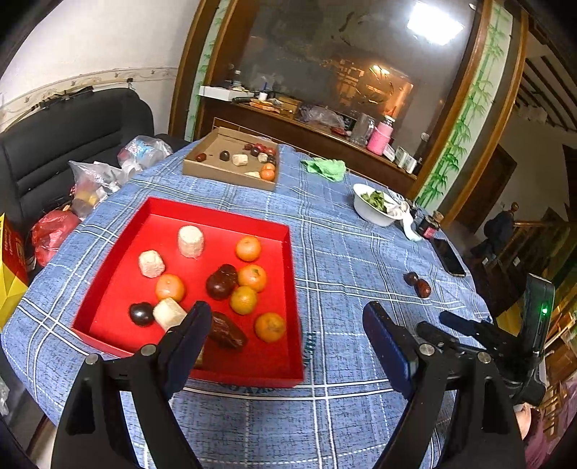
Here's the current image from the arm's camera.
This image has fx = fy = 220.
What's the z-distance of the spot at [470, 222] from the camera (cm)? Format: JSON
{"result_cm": 343.8}
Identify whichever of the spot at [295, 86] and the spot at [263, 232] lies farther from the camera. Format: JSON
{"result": "spot at [295, 86]"}
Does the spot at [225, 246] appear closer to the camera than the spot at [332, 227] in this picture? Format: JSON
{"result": true}
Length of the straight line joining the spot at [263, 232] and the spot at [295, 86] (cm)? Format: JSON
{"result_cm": 105.2}
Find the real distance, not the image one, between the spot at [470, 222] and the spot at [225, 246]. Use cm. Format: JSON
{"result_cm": 501.3}
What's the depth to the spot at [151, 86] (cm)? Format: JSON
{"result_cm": 99.0}
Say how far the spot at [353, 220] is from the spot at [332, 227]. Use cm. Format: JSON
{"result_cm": 7.5}
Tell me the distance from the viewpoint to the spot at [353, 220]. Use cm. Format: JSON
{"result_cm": 48.7}
